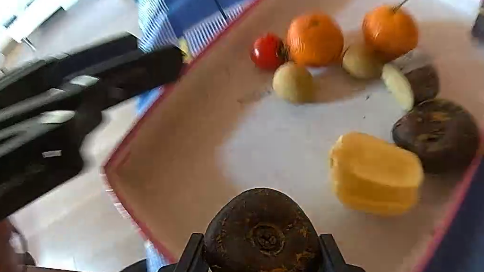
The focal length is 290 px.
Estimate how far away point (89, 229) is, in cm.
90.7
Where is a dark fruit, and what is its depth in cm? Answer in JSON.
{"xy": [260, 243], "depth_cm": 10.1}
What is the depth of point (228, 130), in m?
0.195
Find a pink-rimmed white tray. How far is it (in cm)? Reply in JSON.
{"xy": [218, 134], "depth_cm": 19.6}
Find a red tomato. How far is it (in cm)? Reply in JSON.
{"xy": [268, 54], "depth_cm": 18.9}
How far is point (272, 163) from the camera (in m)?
0.178
